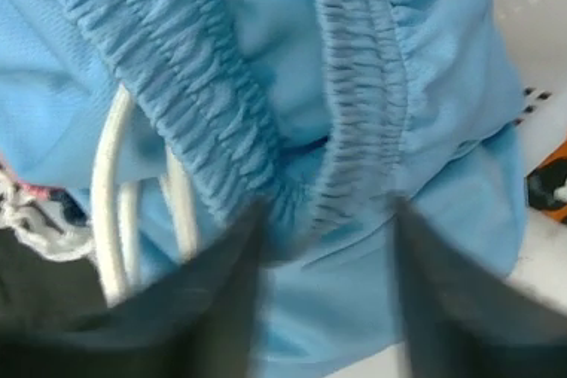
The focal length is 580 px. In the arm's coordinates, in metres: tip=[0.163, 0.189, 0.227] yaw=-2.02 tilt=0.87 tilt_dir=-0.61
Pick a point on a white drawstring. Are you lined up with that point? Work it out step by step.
White drawstring: at (104, 179)
Going straight down, the gripper lands at: (325, 208)
Offset right in the picture ~ -0.056 m
Offset up in the picture ~ 0.010 m
Picture right, in the arm's axes = (cos(yaw), sin(yaw)) = (cos(-2.02), sin(-2.02)) = (-0.434, -0.901)
Picture up, in the arm's axes = (-sin(yaw), cos(yaw)) = (0.901, -0.434)
Move = offset right * picture right + offset up * picture up = -0.056 * (-0.434, -0.901) + 0.010 * (0.901, -0.434) = (0.033, 0.046) m
Goal = tip + move = (0.163, 0.189) + (0.033, 0.046) = (0.196, 0.235) m
Length of the move = sqrt(0.033**2 + 0.046**2) = 0.057 m
Lined up (within 0.02 m)? 0.057 >= 0.02, so no
